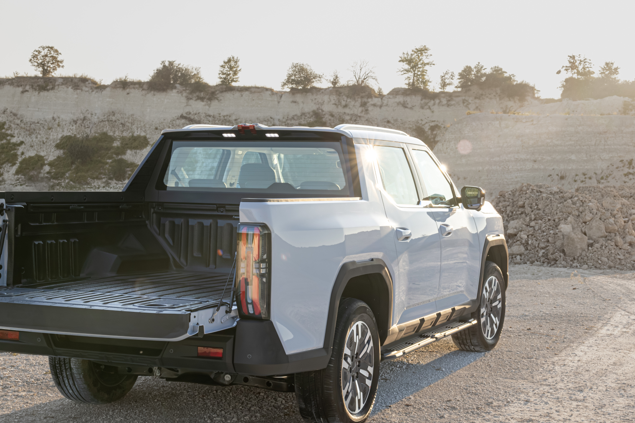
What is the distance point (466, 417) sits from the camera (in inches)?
248

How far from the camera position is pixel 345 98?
229 ft

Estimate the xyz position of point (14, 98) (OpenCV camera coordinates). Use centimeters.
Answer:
(-2633, -982, 7393)

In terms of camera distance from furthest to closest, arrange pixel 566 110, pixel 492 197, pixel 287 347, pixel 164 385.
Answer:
pixel 566 110
pixel 492 197
pixel 164 385
pixel 287 347

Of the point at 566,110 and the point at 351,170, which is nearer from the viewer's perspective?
the point at 351,170

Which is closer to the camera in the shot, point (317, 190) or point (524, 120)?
point (317, 190)

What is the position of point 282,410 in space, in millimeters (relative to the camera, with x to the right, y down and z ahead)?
(-270, 1533, 6508)

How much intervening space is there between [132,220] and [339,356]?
234 cm

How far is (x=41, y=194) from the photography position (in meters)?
5.78

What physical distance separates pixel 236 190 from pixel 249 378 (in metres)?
2.06

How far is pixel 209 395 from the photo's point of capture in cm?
688

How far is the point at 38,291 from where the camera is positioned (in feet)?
18.4

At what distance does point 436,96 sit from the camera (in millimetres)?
70063

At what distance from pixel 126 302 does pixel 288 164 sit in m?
1.95

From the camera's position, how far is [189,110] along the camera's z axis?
71.0 meters

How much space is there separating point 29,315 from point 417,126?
63.6 m

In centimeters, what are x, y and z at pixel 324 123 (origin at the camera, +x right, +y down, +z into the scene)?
(59, -685, 6588)

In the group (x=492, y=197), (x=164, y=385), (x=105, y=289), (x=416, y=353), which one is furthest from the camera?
(x=492, y=197)

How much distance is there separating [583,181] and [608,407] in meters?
38.9

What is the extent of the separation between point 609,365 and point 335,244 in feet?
13.8

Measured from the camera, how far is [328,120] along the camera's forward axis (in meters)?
66.9

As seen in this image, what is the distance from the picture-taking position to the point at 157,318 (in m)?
4.59

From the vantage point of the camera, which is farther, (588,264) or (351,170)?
(588,264)
